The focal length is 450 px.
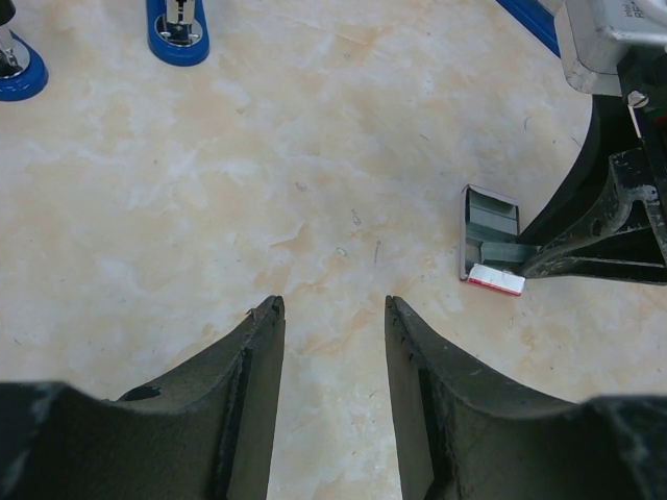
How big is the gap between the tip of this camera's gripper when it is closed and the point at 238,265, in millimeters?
105

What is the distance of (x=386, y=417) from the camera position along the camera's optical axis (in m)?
0.232

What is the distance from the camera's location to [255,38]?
309mm

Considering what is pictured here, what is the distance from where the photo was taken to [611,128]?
19.2 centimetres

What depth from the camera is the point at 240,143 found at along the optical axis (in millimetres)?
271

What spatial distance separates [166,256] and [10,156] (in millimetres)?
93

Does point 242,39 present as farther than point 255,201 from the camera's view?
Yes

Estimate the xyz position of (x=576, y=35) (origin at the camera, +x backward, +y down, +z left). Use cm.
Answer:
(-14.7, -7.1, -8.0)

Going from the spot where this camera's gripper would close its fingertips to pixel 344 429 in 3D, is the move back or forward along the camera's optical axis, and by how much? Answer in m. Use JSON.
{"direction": "forward", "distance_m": 0.074}

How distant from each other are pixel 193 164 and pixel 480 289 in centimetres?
18.9

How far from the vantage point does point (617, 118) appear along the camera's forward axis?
18.8 centimetres

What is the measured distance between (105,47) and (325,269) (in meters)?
0.188

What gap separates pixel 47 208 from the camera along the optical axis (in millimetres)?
221

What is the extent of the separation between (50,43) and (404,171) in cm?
22.7

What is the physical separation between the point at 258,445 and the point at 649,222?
0.610 ft

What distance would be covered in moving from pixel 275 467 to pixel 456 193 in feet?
0.675

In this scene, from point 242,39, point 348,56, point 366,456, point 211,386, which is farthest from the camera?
point 348,56

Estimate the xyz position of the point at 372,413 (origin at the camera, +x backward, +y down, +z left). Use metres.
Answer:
(-0.231, 0.084, -0.020)

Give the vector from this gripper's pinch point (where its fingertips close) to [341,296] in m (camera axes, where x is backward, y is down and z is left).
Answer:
(-0.102, 0.006, -0.004)

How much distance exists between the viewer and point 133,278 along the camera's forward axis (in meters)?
0.221

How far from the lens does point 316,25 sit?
1.091 ft

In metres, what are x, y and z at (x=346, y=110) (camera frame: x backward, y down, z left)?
(-0.307, -0.095, -0.009)

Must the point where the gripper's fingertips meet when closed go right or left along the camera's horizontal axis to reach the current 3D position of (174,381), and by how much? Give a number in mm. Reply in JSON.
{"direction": "left", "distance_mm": 28}

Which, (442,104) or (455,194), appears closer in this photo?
(455,194)

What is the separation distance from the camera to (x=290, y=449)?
212 millimetres

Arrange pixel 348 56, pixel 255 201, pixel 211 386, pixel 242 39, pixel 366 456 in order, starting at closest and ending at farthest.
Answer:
pixel 211 386, pixel 366 456, pixel 255 201, pixel 242 39, pixel 348 56

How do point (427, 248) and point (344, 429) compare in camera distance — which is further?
point (427, 248)
